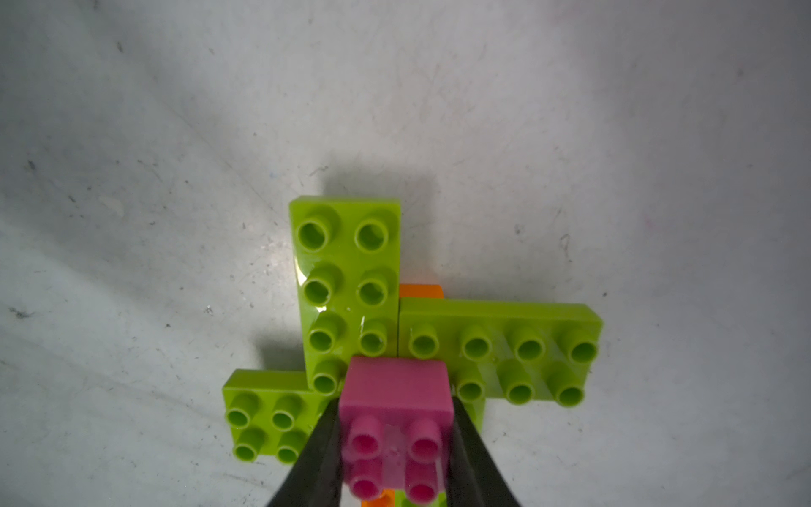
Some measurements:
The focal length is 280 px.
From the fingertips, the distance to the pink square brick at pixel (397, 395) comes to 0.022 m.
